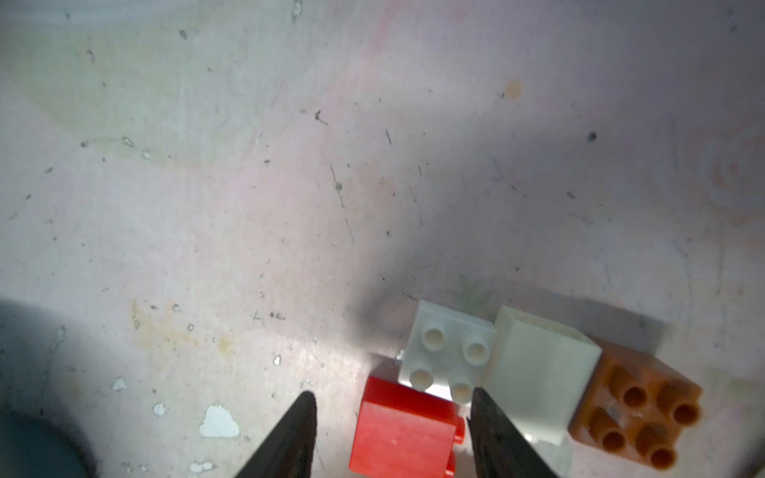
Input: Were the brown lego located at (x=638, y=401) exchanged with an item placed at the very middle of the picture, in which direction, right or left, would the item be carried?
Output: Right.
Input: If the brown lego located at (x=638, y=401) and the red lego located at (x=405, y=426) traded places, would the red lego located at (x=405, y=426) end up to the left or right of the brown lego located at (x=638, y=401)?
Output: Right.
